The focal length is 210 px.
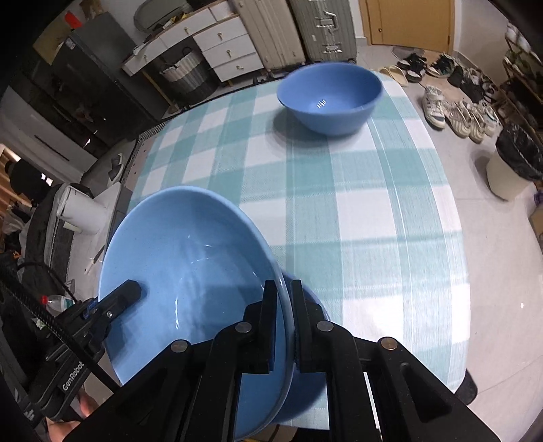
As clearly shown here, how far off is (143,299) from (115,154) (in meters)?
2.480

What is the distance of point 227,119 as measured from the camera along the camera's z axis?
0.426 meters

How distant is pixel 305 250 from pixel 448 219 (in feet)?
0.713

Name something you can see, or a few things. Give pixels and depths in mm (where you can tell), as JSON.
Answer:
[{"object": "bin", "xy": [512, 163]}, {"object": "floor", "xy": [440, 147], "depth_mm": 706}]

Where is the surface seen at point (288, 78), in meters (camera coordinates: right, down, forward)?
(0.014, -0.275, 0.287)

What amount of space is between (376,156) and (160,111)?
200.8 centimetres

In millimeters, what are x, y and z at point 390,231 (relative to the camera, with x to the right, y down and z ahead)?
(146, -6, 250)

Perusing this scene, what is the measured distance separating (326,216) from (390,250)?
99 millimetres

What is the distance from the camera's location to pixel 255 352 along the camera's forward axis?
0.224ft

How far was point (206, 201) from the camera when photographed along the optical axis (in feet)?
0.435

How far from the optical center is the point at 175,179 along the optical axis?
41.0 centimetres

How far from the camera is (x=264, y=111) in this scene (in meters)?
0.398

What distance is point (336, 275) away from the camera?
0.255 meters

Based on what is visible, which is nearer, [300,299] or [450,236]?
[300,299]

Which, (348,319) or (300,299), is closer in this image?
(300,299)

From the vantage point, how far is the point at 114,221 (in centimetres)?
64.1

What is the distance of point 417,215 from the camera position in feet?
0.801

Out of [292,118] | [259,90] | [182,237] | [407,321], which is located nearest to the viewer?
[182,237]
